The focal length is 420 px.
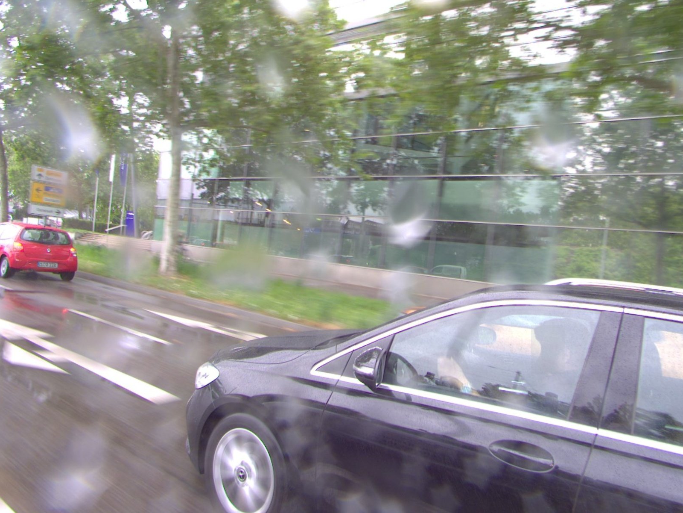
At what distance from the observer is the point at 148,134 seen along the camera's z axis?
832 inches

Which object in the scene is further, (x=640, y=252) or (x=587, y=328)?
(x=640, y=252)

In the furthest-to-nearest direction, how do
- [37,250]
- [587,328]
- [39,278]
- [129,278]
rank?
1. [129,278]
2. [39,278]
3. [37,250]
4. [587,328]

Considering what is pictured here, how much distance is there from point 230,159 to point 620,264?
1663cm

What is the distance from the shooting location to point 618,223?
48.8 feet

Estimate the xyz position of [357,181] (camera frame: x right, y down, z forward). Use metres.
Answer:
(1.00, -4.49, 26.38)

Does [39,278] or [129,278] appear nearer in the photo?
[39,278]

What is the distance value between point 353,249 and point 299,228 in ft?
137

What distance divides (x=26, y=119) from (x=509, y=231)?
90.4 feet

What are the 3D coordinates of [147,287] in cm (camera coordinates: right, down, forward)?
(-557, 88, 1255)

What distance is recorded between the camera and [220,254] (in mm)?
27768

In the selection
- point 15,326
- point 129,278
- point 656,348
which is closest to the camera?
point 656,348

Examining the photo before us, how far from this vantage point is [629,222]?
1468 cm

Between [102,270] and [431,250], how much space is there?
511 inches

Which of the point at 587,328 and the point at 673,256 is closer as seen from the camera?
the point at 587,328

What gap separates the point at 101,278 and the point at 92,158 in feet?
48.7

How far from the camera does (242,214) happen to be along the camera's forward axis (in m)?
26.9

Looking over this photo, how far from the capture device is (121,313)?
27.9 feet

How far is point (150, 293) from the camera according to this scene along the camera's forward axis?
40.3ft

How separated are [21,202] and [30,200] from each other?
404mm

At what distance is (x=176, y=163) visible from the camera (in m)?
14.9

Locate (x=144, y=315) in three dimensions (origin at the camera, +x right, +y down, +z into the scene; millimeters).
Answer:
(-3900, 1126, 8634)

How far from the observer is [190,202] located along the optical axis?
2984 centimetres
